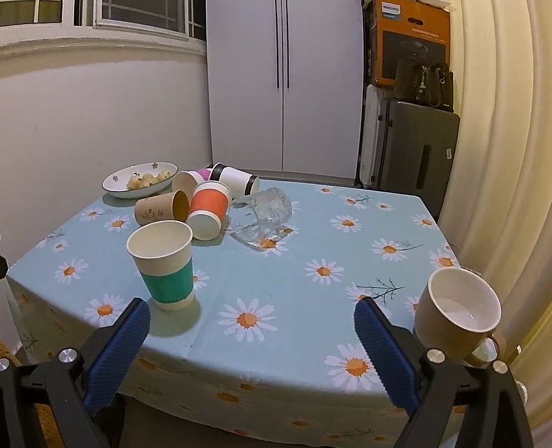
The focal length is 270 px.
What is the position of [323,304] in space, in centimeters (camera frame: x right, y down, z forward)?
(6.1, 9.9, 31.8)

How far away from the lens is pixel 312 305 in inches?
12.43

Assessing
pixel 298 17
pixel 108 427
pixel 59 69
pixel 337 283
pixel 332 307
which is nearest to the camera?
pixel 332 307

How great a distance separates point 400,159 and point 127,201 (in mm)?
1152

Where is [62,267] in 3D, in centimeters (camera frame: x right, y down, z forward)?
(-36.2, 7.3, 34.1)

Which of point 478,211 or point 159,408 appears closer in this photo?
point 159,408

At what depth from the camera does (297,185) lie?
2.119ft

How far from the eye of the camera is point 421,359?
66 millimetres

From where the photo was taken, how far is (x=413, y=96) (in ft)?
3.323

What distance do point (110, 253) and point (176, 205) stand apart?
0.145m

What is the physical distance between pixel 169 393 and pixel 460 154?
1402 millimetres

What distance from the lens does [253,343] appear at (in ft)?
0.871

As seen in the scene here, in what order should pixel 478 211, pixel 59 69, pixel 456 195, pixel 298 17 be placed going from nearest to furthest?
1. pixel 59 69
2. pixel 478 211
3. pixel 456 195
4. pixel 298 17

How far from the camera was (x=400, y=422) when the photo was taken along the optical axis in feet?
0.740

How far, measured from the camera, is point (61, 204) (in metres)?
0.677

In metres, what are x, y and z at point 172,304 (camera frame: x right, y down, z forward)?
(-0.122, 0.096, 0.290)

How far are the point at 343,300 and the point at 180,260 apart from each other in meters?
0.205

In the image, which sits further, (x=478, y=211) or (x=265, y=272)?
(x=478, y=211)

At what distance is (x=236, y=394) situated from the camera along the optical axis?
0.812ft

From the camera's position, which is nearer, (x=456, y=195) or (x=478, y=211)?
(x=478, y=211)

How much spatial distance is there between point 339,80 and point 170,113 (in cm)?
103.8

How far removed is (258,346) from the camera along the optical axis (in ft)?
0.855

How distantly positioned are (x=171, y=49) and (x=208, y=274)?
1.375m
